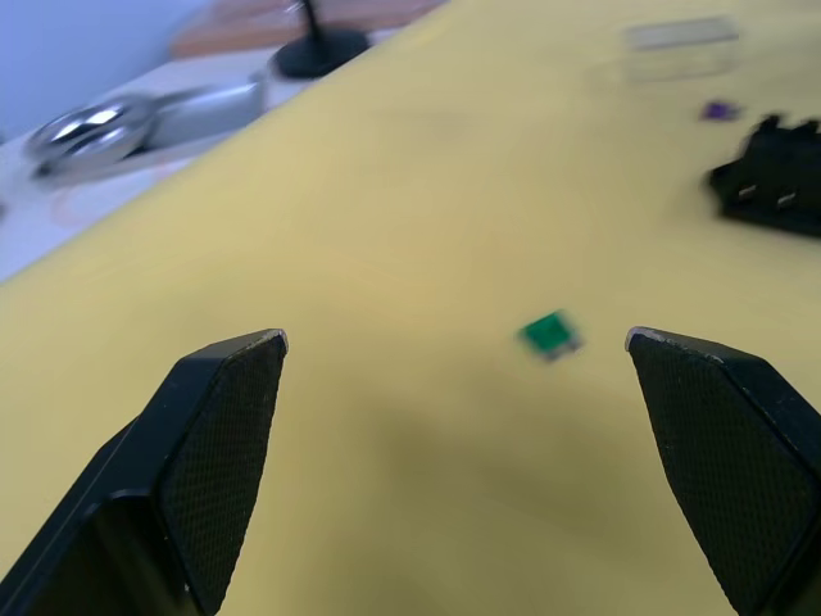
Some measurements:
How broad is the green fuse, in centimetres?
I'd estimate 2.0 centimetres.
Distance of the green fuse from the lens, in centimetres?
The green fuse sits about 19.9 centimetres away.
